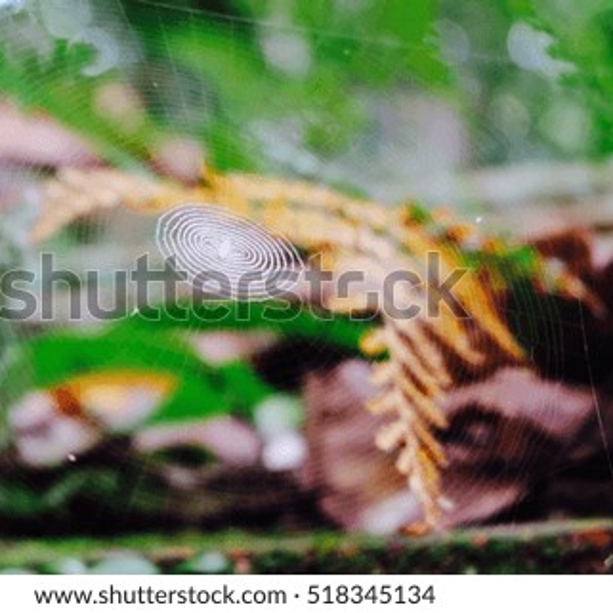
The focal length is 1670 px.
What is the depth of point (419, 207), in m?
0.387
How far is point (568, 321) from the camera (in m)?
0.390
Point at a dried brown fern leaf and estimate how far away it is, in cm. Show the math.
Location: (348, 247)
Endpoints: (73, 170), (486, 373)
Span in the image = sqrt((486 - 73)^2 + (373 - 170)^2) = 460 px
Physical span: about 10.7 cm
Distance from the camera = focal length * physical span / span in the image = 1670 * 10.7 / 460 = 38.8 cm
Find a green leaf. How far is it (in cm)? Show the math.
Location: (258, 321)
Endpoints: (132, 317), (371, 327)
Span in the image = sqrt((371 - 132)^2 + (327 - 317)^2) = 239 px
Physical span: about 5.5 cm
Distance from the camera = focal length * physical span / span in the image = 1670 * 5.5 / 239 = 38.4 cm
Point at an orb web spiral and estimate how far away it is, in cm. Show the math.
Location: (228, 253)
Endpoints: (157, 226), (296, 279)
Span in the image = sqrt((296 - 157)^2 + (279 - 226)^2) = 149 px
Physical span: about 3.4 cm
Distance from the camera = focal length * physical span / span in the image = 1670 * 3.4 / 149 = 38.1 cm
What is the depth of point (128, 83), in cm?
38.2
